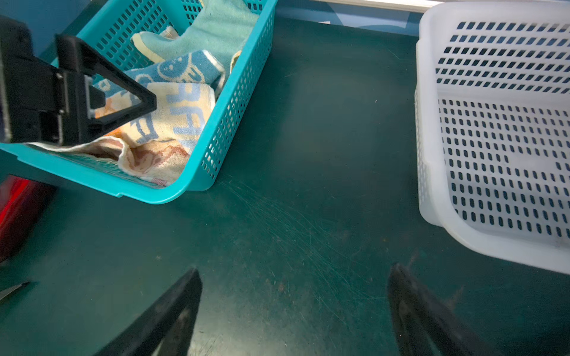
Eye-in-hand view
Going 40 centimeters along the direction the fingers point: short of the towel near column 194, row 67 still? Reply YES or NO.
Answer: NO
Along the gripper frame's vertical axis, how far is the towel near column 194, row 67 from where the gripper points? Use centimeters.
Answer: 7.6 centimeters up
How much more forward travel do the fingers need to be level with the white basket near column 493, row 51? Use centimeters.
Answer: 22.7 centimeters
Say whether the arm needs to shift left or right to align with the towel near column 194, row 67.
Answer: left
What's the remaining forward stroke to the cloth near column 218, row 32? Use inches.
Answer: 13.0 inches
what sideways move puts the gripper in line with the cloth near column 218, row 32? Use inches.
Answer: 4.3 inches to the left
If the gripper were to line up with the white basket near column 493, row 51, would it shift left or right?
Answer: right
